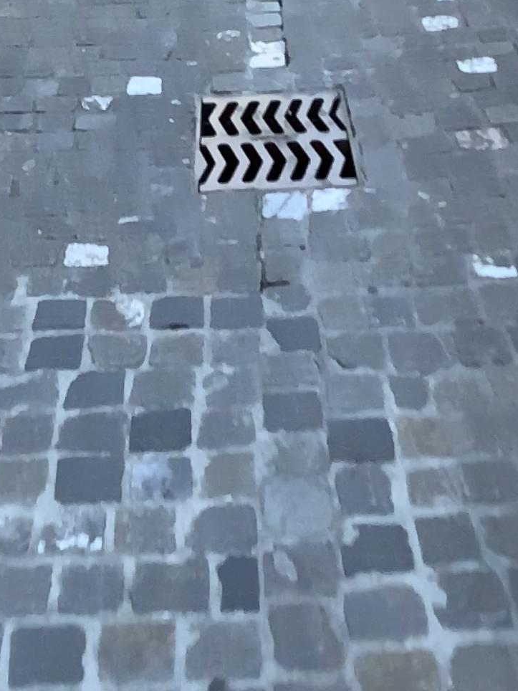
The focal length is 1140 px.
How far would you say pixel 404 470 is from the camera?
1782mm

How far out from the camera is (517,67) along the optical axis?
2.91 m

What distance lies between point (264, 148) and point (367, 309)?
0.69m

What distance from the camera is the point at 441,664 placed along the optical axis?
1498 mm

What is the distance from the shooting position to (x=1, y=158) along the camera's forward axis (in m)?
2.63

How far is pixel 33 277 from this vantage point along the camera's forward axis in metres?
2.23

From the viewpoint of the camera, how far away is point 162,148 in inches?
105

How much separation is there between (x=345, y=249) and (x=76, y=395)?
0.64 meters

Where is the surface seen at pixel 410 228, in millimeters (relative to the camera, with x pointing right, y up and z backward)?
(307, 238, -2322)

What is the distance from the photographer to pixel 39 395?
194 cm

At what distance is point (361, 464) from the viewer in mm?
1796

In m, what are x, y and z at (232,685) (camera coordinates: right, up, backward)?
(-0.03, -0.42, -1.48)

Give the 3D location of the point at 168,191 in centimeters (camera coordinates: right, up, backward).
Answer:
(-20, 34, -250)

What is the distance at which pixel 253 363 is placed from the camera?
201 centimetres
